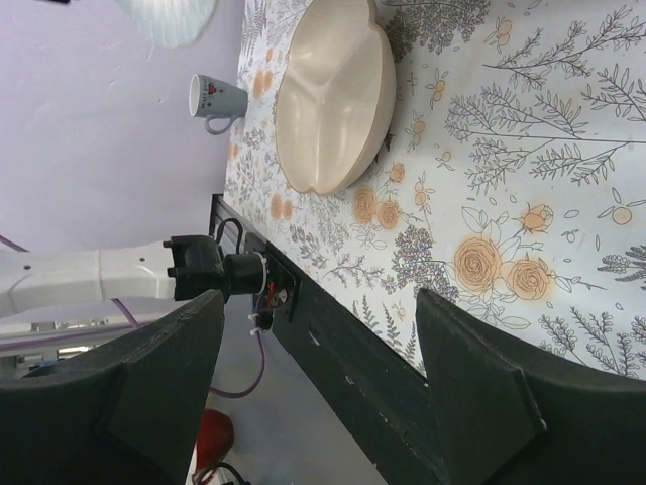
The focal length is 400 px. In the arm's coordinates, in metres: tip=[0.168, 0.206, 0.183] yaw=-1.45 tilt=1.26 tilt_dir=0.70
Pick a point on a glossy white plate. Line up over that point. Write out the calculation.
Glossy white plate: pixel (335, 103)
Spot straight below the gripper: (566, 286)
Gap right in the picture ≈ -0.201 m
Gap up in the picture ≈ 0.175 m
Picture right, in the arm's axes = (cos(yaw), sin(yaw)) = (cos(-1.45), sin(-1.45)) = (0.121, -0.993)
Picture up, in the arm's axes = (-sin(yaw), cos(yaw)) = (0.993, 0.121)
Move = gap right × picture right + gap up × picture up = -0.201 × (0.121, -0.993) + 0.175 × (0.993, 0.121) = (0.149, 0.221) m
New position = tip + move = (0.168, 0.206) + (0.149, 0.221) = (0.317, 0.427) m
Distance to move = √(0.149² + 0.221²) = 0.267 m
Lined up to begin with (within 0.02 m)? 0.267 ≥ 0.02, so no
